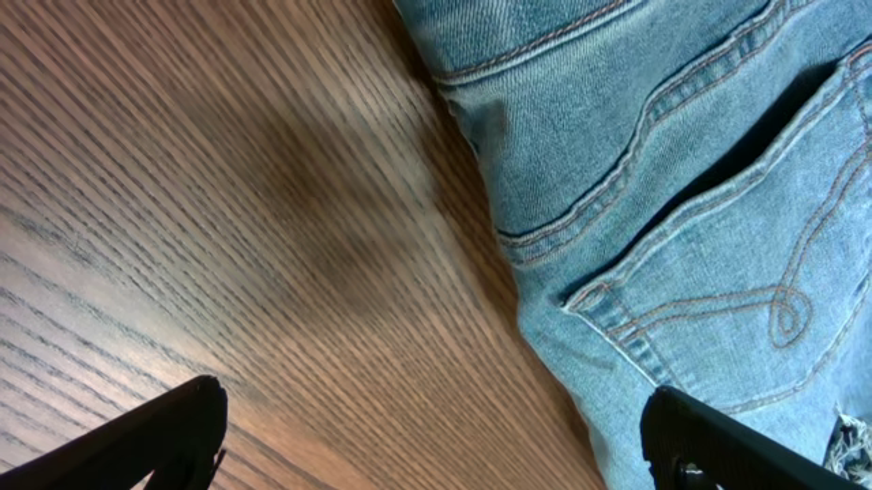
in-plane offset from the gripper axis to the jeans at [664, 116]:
7 centimeters to the right, 5 centimeters up
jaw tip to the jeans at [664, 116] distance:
12 centimeters
